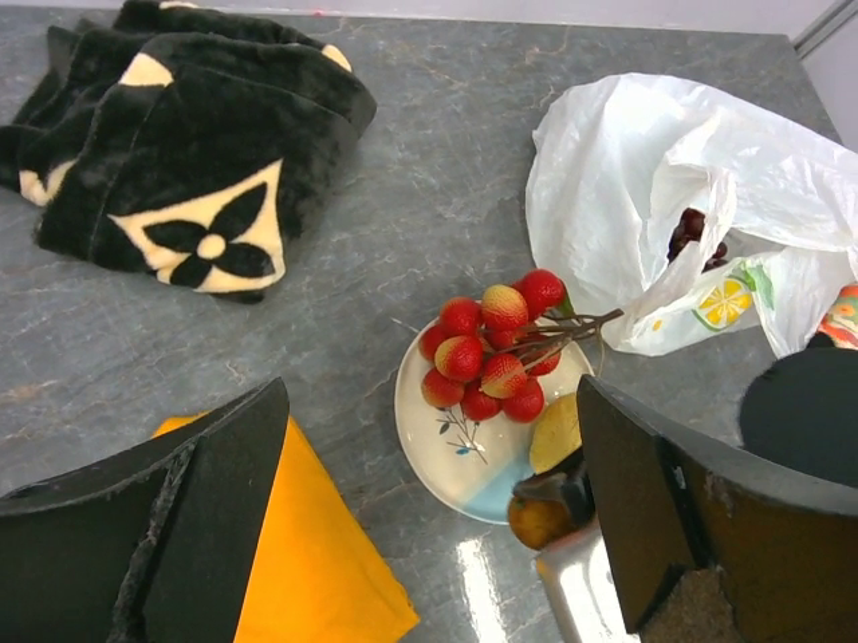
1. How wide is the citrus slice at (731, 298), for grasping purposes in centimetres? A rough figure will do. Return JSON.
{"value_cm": 4}
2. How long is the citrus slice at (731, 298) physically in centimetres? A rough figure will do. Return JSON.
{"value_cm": 6}
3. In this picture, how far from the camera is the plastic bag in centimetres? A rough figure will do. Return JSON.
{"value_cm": 48}
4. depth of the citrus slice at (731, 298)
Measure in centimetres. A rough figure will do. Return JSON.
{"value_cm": 51}
